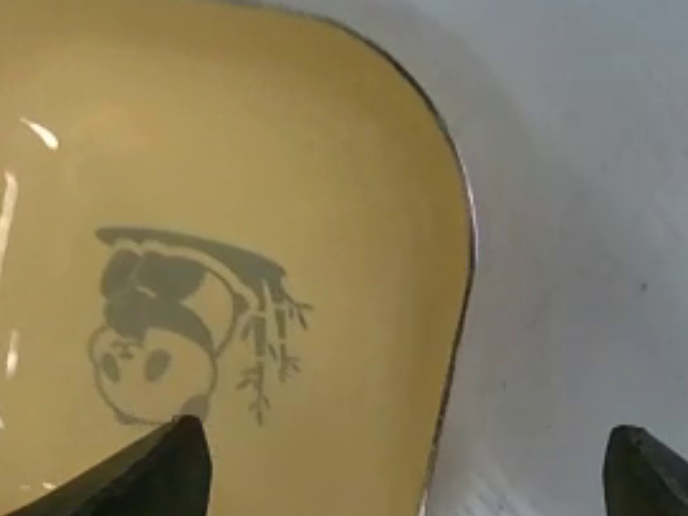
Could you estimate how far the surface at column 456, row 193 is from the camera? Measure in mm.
about 196 mm
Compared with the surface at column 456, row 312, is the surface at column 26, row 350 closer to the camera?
nope
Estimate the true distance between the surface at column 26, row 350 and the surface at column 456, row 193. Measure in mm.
about 124 mm
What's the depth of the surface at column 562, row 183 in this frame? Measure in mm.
about 222 mm
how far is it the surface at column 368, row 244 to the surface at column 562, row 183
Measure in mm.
about 47 mm
